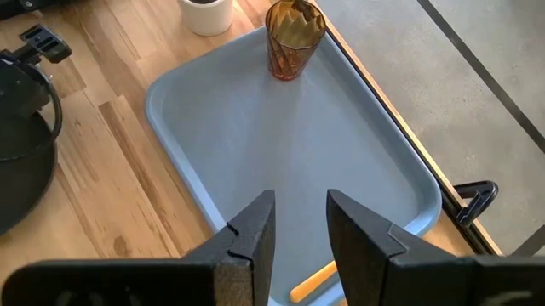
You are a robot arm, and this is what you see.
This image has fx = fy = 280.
### What is the forward (approach-axis) distance from the jaw tips to the tray at (298, 137)? Tell me briefly.
Estimated 36.5 cm.

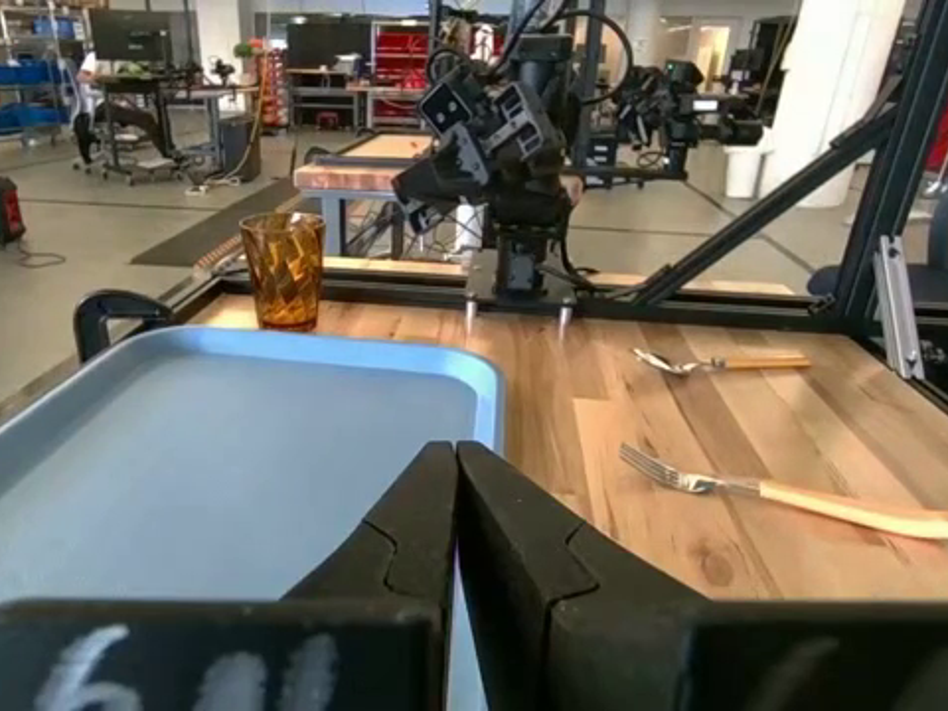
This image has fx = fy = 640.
### What is the forward (approach-axis) distance from the jaw tips to the tan handle at (907, 522)? Tell me briefly.
Estimated 24.1 cm.

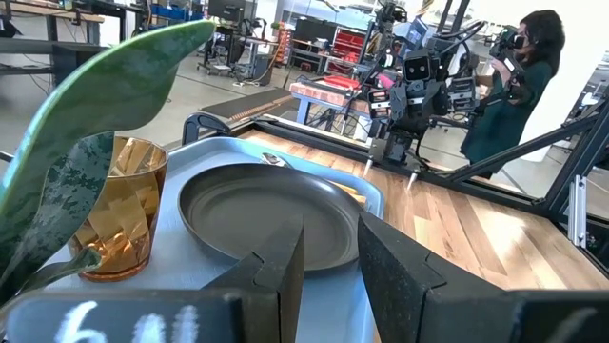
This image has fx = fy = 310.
### What is the forward (approach-axis) distance from the jaw tips to the cup? Tell me briefly.
Estimated 12.7 cm.

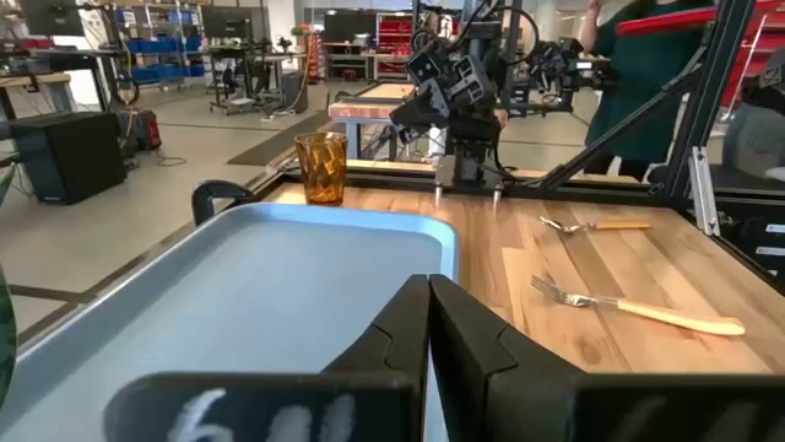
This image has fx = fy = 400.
### What is the forward (approach-axis) distance from the jaw tips to the tan handle at (709, 324)? Tell me briefly.
Estimated 24.1 cm.

